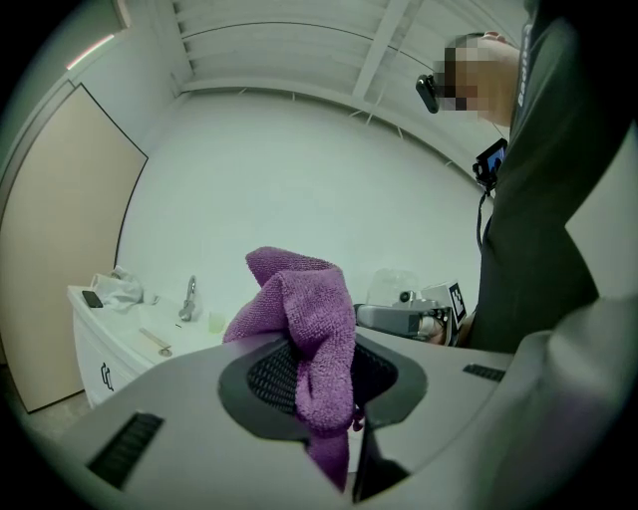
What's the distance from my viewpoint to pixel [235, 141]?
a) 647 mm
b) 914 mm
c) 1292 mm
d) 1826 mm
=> b
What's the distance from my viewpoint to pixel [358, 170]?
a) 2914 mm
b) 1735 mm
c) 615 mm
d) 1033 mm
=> d
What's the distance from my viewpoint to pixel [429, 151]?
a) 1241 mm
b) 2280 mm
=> a
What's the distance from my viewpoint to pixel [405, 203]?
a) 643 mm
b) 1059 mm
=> b
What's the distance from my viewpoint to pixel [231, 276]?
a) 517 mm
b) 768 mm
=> b
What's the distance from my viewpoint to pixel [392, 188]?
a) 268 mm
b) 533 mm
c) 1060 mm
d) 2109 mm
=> c
